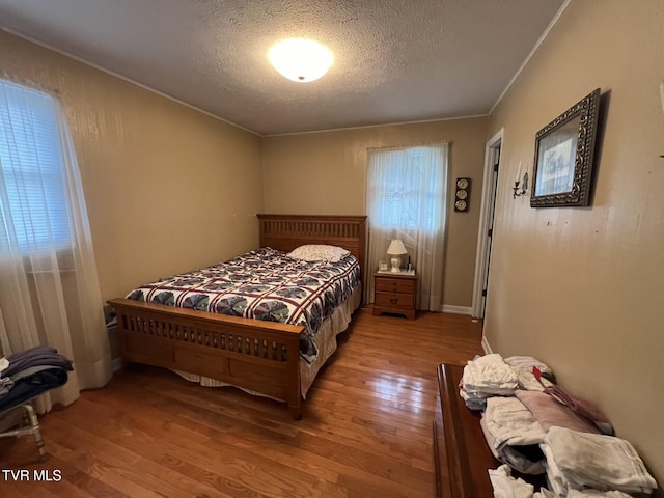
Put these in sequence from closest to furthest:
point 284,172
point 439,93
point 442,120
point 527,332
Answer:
point 527,332
point 439,93
point 442,120
point 284,172

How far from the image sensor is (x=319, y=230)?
4121 mm

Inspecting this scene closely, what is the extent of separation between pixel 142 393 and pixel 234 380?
30.5 inches

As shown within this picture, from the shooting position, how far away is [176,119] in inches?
113

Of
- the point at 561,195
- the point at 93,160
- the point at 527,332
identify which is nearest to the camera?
the point at 561,195

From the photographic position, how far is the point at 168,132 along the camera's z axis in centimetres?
279

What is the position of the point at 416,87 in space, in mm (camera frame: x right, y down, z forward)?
(800, -1526, 2543)

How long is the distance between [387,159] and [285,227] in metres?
1.84

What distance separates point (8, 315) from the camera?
1.71 m

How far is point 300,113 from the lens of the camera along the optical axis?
3.26 metres

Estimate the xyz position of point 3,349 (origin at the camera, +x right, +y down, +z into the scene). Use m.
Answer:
(-2.06, 0.63, 1.69)

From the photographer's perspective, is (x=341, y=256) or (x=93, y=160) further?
(x=341, y=256)

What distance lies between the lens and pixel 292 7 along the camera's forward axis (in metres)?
1.51

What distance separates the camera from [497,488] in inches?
30.3

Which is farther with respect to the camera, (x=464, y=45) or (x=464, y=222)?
(x=464, y=222)

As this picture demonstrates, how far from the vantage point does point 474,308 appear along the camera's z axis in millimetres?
3537

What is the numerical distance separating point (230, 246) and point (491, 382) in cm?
343

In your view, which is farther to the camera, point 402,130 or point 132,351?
point 402,130

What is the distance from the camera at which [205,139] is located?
325cm

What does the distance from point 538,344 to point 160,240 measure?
128 inches

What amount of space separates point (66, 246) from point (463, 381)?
2712 millimetres

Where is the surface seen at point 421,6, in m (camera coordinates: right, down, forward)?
(0.50, -1.35, 1.50)

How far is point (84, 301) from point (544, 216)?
3249mm
